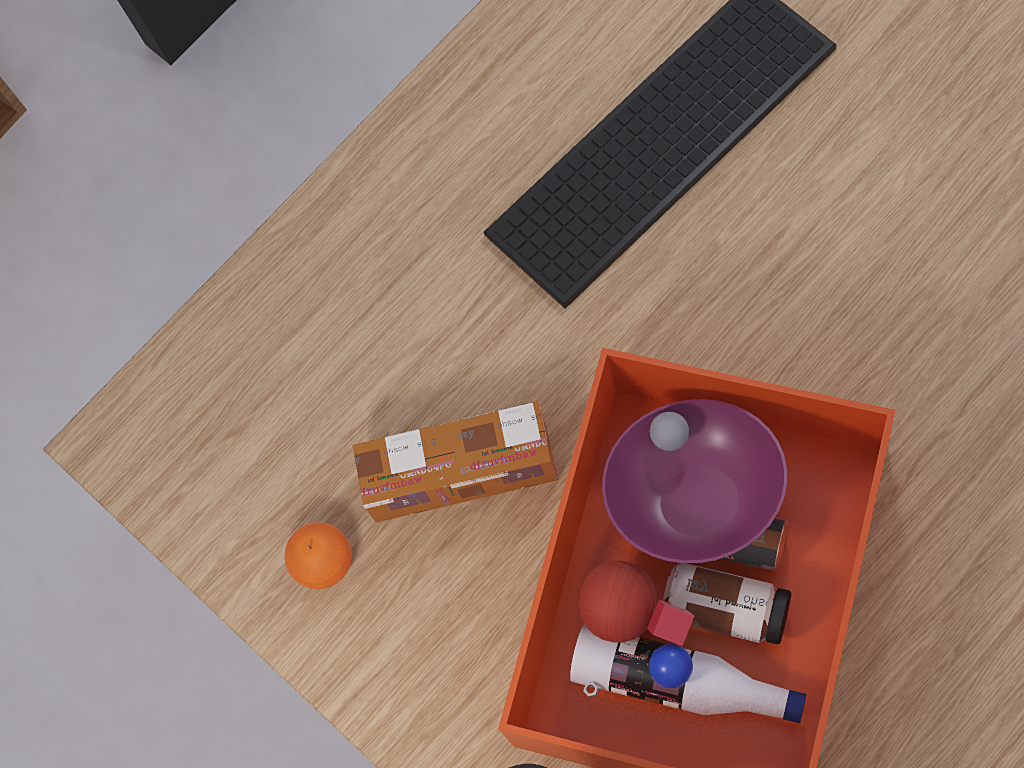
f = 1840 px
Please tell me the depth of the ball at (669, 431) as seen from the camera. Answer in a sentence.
From the look of it, the ball at (669, 431) is 1.85 m from the camera.
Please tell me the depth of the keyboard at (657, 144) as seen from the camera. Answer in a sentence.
From the look of it, the keyboard at (657, 144) is 2.06 m from the camera.
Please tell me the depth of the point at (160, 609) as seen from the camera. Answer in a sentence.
From the look of it, the point at (160, 609) is 2.93 m from the camera.
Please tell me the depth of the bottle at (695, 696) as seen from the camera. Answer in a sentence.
From the look of it, the bottle at (695, 696) is 1.81 m from the camera.
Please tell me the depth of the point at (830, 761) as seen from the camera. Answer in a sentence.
From the look of it, the point at (830, 761) is 1.83 m from the camera.
